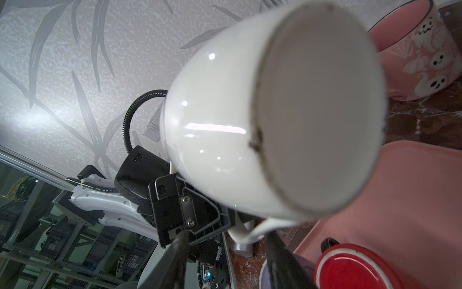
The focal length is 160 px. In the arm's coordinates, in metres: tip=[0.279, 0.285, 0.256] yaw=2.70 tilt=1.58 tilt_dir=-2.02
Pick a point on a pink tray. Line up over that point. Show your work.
Pink tray: pixel (403, 220)
Going straight down, the gripper lands: below the image
Error right in the image ≈ 0.079 m
Error up in the image ≈ 0.087 m
Image right, in the arm's axes = (cos(yaw), sin(yaw)) = (cos(2.70), sin(2.70)) = (-0.904, 0.427)
Image up, in the arm's axes = (-sin(yaw), cos(yaw)) = (-0.427, -0.904)
Move = error right * image right + error up * image up = 0.079 * (-0.904, 0.427) + 0.087 * (-0.427, -0.904) = (-0.109, -0.045) m
New position = tip + move = (0.279, 0.285) + (-0.109, -0.045) = (0.170, 0.240) m
Length of the move = sqrt((-0.109)^2 + (-0.045)^2) = 0.118 m
Already lined up (within 0.02 m)? 0.118 >= 0.02, so no
